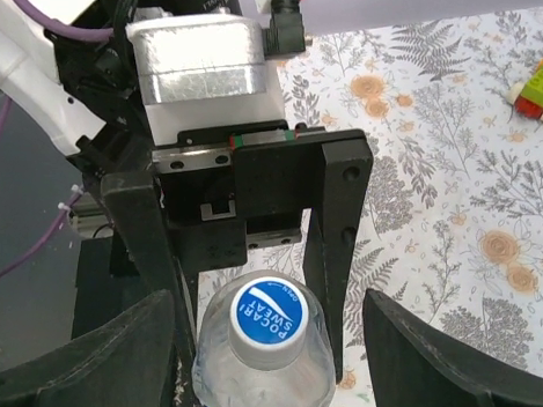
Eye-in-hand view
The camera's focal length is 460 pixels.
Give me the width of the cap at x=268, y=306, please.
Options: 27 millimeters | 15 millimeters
27 millimeters
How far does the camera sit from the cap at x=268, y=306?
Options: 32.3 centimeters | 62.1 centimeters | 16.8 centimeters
16.8 centimeters
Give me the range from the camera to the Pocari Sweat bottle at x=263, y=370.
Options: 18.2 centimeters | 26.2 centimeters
18.2 centimeters
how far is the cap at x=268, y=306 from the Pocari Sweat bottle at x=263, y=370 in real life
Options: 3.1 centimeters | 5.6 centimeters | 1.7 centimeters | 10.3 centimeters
3.1 centimeters
